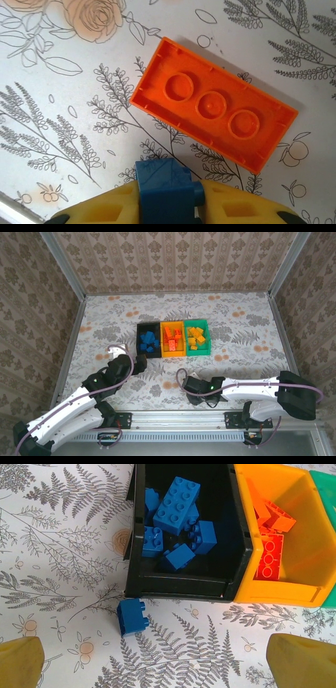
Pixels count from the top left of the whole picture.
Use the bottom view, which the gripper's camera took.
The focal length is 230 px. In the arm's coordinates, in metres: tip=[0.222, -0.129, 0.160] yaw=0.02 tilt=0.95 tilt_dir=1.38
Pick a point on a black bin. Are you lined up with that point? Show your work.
Black bin: pixel (135, 539)
Where the gripper would land if it went straight down: (113, 664)
Gap right in the picture ~ 0.004 m
Gap up in the picture ~ 0.096 m
Picture right, in the arm's axes = (cos(yaw), sin(yaw)) = (cos(0.02), sin(0.02)) = (1.000, 0.020)
Picture up, in the arm's axes = (-sin(yaw), cos(yaw)) = (-0.020, 1.000)
Move = gap right * picture right + gap up * picture up = 0.004 * (1.000, 0.020) + 0.096 * (-0.020, 1.000) = (0.002, 0.096) m
New position = tip + move = (0.222, -0.129) + (0.002, 0.096) = (0.224, -0.033) m
Length of the move = sqrt(0.002**2 + 0.096**2) = 0.096 m
Lined up (within 0.02 m)? 0.096 >= 0.02, so no
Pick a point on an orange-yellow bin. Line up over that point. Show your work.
Orange-yellow bin: pixel (313, 567)
Where the gripper would land if it went straight down: (113, 664)
Gap right in the picture ~ 0.234 m
Gap up in the picture ~ 0.106 m
Picture right, in the arm's axes = (cos(yaw), sin(yaw)) = (cos(0.02), sin(0.02)) = (1.000, 0.020)
Picture up, in the arm's axes = (-sin(yaw), cos(yaw)) = (-0.020, 1.000)
Move = gap right * picture right + gap up * picture up = 0.234 * (1.000, 0.020) + 0.106 * (-0.020, 1.000) = (0.232, 0.111) m
New position = tip + move = (0.222, -0.129) + (0.232, 0.111) = (0.454, -0.018) m
Length of the move = sqrt(0.232**2 + 0.111**2) = 0.257 m
Lined up before moving (within 0.02 m)? 0.257 >= 0.02, so no
